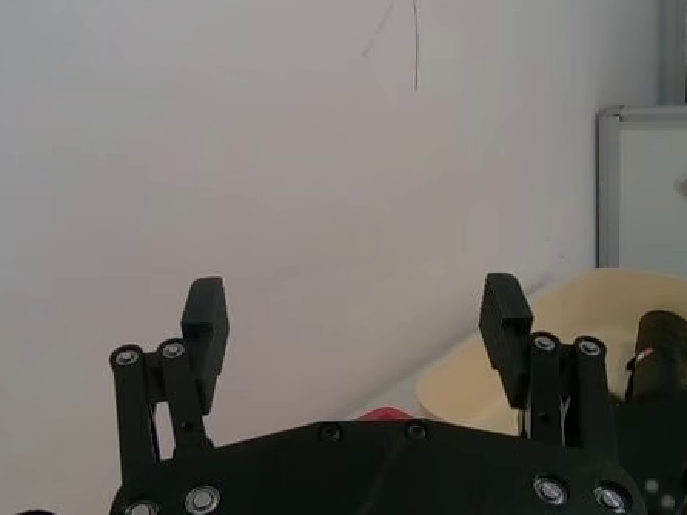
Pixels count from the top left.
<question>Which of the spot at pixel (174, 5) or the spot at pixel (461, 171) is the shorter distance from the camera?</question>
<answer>The spot at pixel (174, 5)</answer>
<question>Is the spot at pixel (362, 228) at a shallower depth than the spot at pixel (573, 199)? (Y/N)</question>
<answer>Y</answer>
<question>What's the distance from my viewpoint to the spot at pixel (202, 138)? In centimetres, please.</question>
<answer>43.2 centimeters</answer>
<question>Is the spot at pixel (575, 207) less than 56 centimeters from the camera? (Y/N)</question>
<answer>N</answer>
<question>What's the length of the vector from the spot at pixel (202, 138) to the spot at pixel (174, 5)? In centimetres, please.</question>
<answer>9.0 centimeters</answer>
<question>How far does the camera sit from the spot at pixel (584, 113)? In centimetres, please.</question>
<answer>89.7 centimeters</answer>
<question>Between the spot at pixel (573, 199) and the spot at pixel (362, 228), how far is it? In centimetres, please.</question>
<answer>47.5 centimeters</answer>
